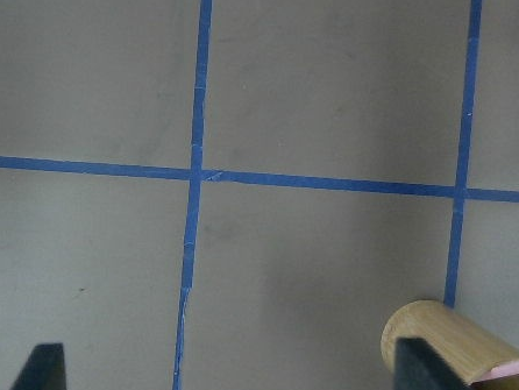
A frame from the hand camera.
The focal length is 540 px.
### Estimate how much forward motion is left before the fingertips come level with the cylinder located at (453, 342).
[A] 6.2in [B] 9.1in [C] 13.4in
[B] 9.1in

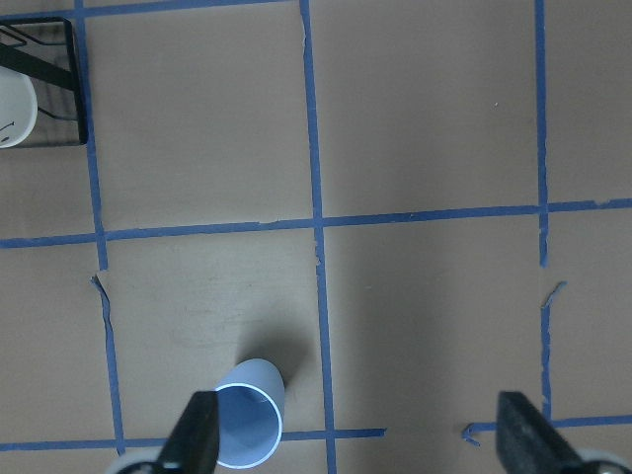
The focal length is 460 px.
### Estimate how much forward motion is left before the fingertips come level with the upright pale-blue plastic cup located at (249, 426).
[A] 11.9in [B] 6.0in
[A] 11.9in

